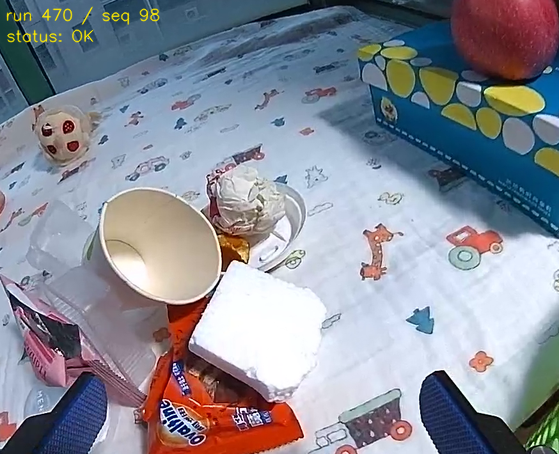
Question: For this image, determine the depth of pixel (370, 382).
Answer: 7.8 inches

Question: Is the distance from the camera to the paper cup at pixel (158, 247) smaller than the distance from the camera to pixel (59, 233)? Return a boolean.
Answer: true

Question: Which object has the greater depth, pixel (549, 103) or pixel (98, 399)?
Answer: pixel (549, 103)

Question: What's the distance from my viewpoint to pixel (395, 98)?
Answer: 13.1 inches

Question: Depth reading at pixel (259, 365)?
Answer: 7.0 inches

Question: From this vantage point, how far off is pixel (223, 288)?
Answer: 7.9 inches

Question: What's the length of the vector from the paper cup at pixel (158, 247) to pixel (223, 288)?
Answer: 2.0 inches

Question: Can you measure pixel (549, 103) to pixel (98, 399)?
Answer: 11.2 inches

